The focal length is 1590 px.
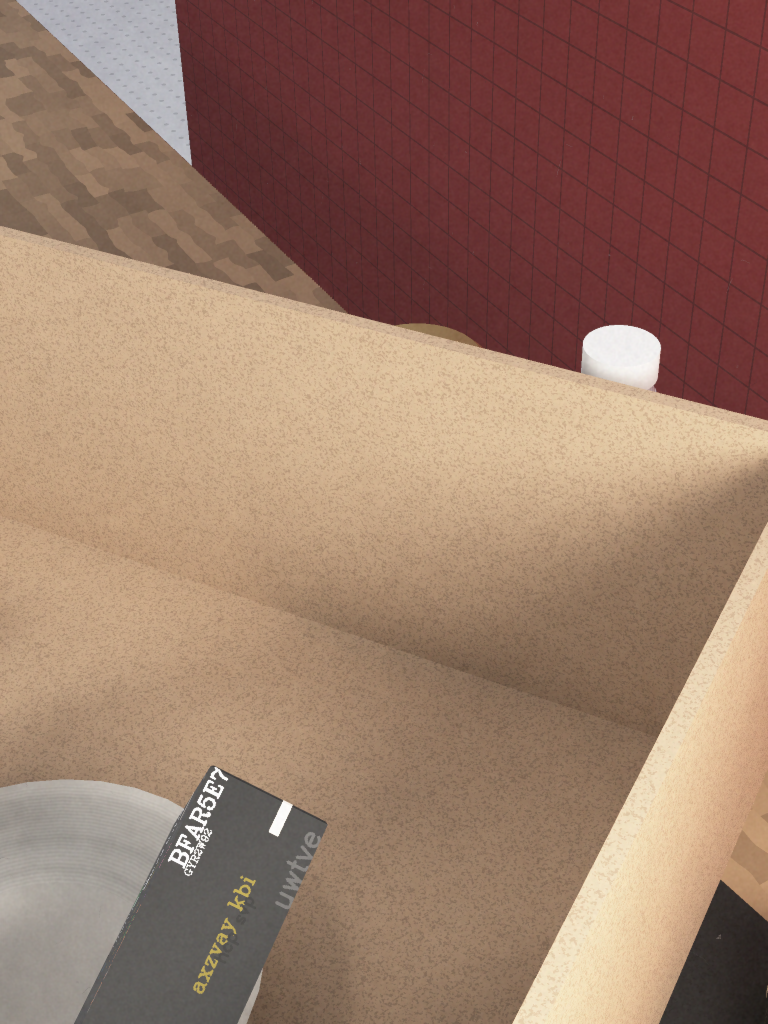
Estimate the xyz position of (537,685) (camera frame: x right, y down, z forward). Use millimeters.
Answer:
(67, 75, 689)

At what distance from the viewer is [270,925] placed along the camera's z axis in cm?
45.0

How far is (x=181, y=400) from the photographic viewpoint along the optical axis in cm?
69.0

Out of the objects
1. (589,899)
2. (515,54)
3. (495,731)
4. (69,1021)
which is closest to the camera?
(589,899)

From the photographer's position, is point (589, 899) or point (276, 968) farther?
point (276, 968)

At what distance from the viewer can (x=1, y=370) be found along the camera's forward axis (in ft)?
2.412

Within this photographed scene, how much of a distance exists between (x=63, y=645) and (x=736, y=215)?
44.2 cm

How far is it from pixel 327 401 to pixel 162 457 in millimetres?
104

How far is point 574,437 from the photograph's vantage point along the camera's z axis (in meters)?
0.601

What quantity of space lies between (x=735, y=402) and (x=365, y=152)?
457mm

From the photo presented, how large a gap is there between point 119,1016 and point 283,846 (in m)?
0.065

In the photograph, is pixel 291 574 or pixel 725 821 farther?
pixel 291 574

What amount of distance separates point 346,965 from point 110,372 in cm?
27.8

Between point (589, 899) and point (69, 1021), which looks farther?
point (69, 1021)

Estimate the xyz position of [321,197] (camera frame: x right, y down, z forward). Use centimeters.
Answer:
(-5.4, -27.3, 137.8)

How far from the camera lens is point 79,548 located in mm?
779

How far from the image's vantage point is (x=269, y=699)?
69.5 cm

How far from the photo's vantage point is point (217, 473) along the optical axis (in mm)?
707

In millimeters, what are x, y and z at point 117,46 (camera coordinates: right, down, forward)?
(-592, -1035, 3527)

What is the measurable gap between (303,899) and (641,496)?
202mm

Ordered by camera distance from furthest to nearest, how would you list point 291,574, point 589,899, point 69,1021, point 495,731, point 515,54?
point 515,54, point 291,574, point 495,731, point 69,1021, point 589,899

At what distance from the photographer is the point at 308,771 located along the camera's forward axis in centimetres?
66.2

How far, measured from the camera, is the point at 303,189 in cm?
140.6
